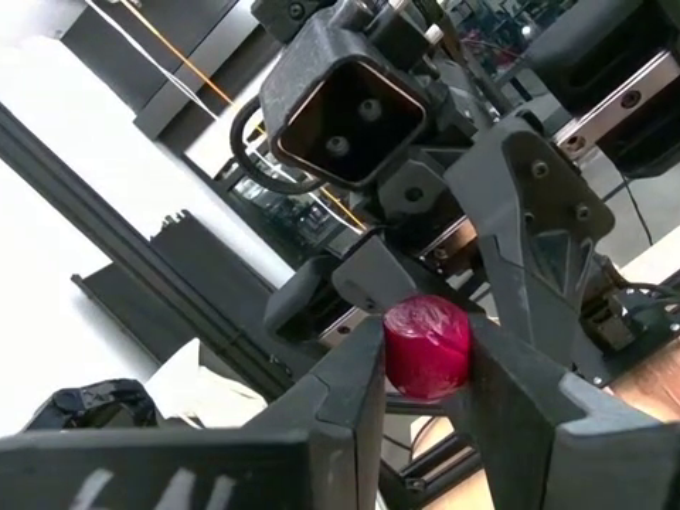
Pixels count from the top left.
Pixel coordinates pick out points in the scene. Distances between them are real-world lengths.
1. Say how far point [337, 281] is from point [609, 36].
Around 12.2 cm
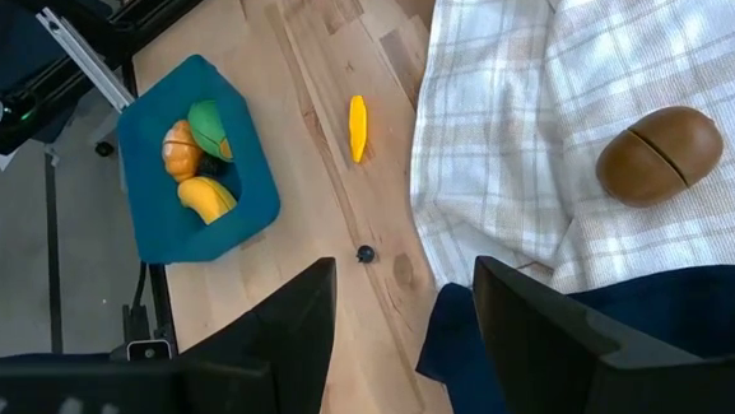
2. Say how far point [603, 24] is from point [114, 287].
Around 192.0 cm
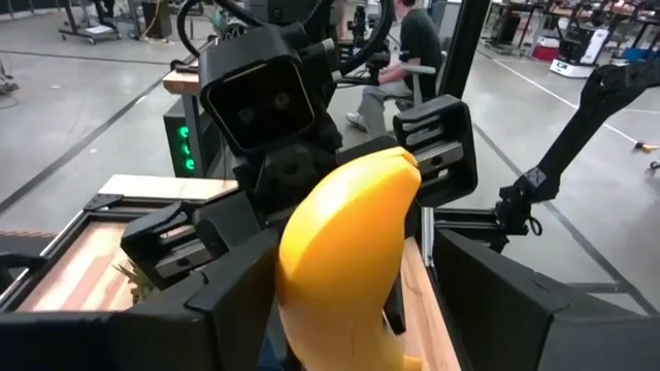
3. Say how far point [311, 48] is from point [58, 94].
Around 461.8 cm
